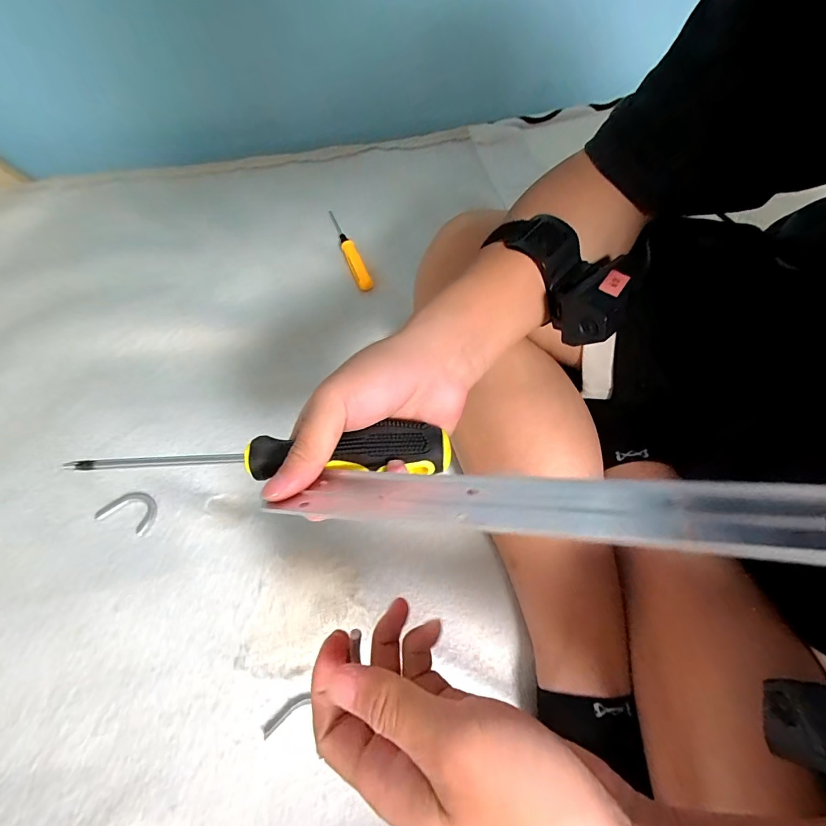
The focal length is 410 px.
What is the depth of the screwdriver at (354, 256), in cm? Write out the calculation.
Opposite edges: (330, 210), (368, 291)
Actual size across the line of sight ≈ 10.6 cm
Size in the image = √((368 - 330)² + (291 - 210)²) = 89 px
Distance from the camera = focal length · actual size / size in the image = 410 · 10.6 / 89 = 48.8 cm
